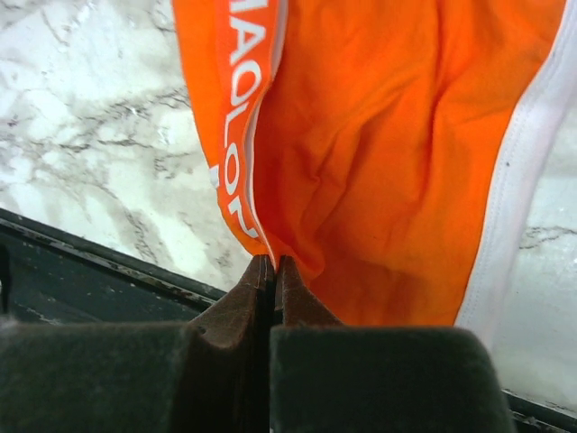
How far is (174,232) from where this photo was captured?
0.23m

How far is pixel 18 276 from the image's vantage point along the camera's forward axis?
1.030ft

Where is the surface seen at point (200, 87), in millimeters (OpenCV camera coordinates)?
(-46, -67, 178)

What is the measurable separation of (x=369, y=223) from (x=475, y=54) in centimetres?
8.1

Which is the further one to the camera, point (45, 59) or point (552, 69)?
point (45, 59)

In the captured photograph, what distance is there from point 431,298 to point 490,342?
0.112ft

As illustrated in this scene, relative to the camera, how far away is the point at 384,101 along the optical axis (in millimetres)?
154

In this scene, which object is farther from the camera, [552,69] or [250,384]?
[552,69]

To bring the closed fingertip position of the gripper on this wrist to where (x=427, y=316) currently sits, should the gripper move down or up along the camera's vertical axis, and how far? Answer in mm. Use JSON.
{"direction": "down", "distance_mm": 27}

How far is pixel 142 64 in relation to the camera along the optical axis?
8.26 inches

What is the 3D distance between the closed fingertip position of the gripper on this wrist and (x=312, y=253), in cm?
3.1

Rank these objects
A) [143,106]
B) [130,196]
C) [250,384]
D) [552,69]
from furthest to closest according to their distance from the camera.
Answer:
[130,196], [143,106], [552,69], [250,384]

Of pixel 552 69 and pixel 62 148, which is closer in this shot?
pixel 552 69

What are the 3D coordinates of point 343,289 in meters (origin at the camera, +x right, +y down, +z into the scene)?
(0.026, 0.036, 0.179)

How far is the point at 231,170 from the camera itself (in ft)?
0.49

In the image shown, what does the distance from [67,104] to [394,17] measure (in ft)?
0.73

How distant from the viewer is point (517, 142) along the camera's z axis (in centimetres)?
14.2

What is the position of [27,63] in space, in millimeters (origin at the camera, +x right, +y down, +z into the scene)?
(-189, -111, 250)

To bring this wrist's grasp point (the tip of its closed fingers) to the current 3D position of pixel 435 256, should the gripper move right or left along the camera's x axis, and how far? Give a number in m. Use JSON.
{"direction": "right", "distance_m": 0.071}

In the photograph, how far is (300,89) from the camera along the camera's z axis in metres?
0.17

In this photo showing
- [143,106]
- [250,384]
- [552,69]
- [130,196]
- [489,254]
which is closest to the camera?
[250,384]

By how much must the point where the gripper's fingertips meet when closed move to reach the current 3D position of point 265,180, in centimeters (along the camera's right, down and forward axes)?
(-0.7, -3.8, 2.7)

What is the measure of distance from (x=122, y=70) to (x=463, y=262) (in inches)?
8.74

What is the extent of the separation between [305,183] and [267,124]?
0.03 m

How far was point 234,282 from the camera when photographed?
0.710 feet

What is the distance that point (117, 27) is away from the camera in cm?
21.1

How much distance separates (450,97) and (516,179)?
4.4cm
